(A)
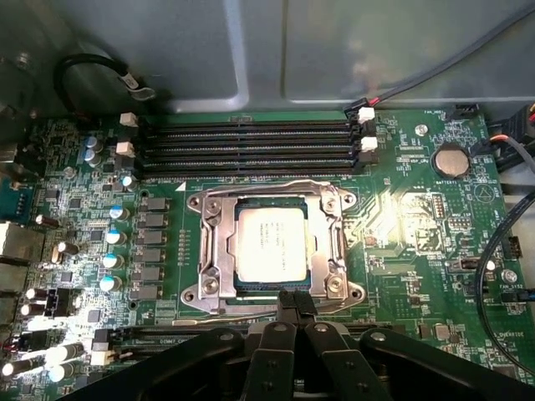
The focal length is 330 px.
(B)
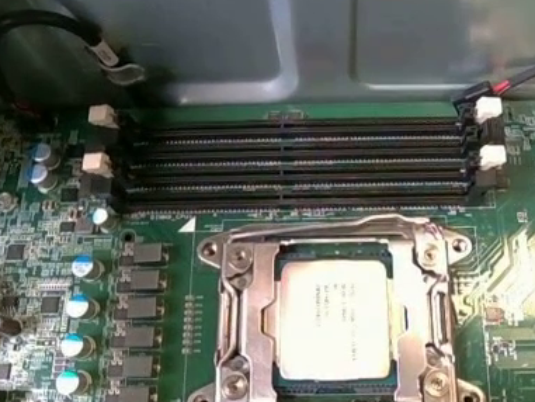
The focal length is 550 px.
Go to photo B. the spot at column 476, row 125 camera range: 21cm
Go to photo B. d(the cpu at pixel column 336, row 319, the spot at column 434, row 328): 4cm
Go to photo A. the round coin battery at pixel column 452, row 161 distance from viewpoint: 21cm
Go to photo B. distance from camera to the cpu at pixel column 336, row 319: 19cm
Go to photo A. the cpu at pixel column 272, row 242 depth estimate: 19cm
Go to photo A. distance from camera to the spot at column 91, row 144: 21cm
